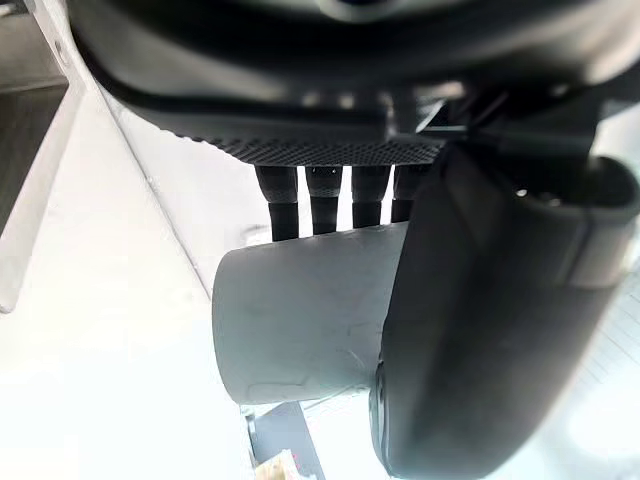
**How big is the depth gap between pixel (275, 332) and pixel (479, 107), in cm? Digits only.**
4.9

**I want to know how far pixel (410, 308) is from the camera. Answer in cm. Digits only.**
6.2

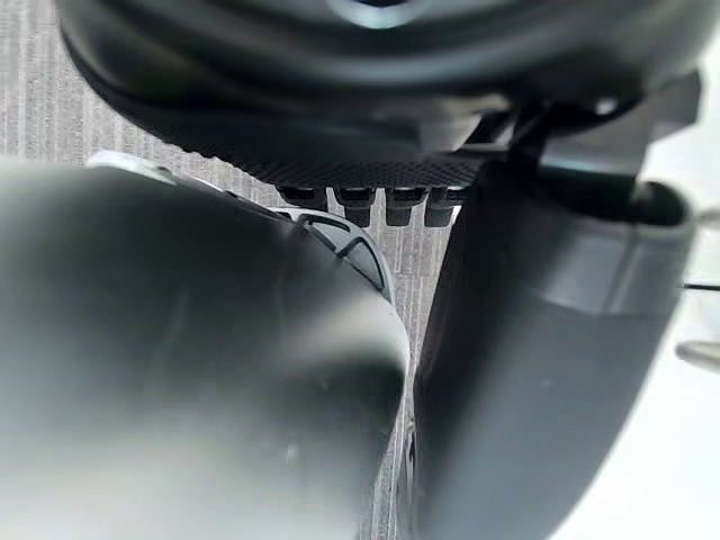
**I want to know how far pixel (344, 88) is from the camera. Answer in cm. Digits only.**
4.8

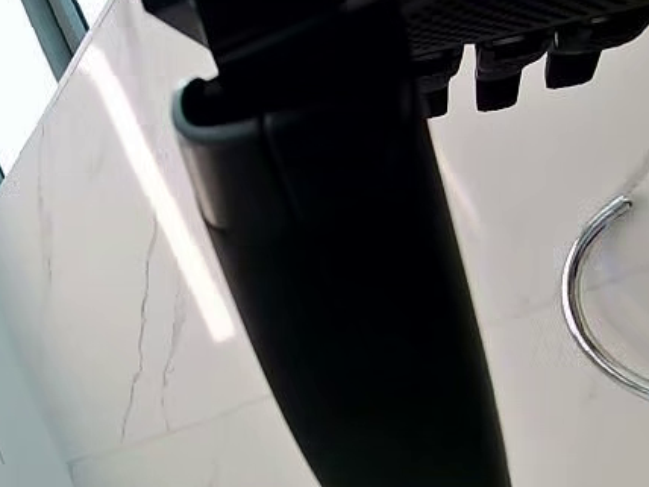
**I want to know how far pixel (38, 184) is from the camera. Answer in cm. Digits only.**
73.6

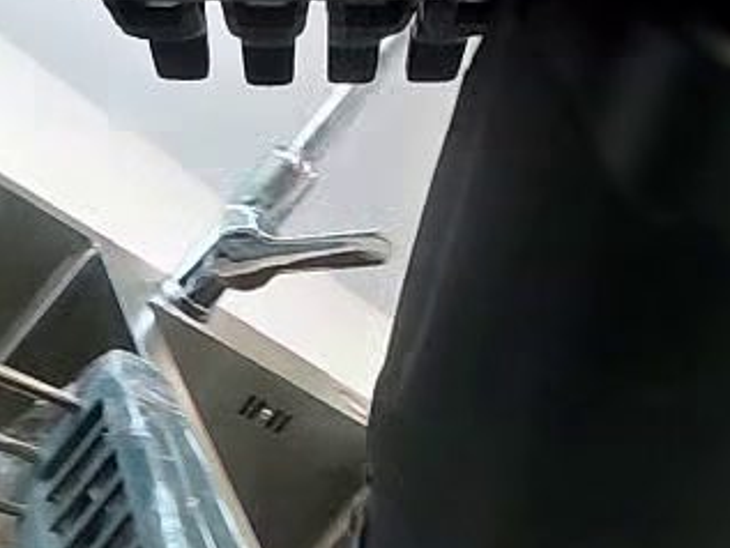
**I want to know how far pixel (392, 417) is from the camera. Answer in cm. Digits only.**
7.4

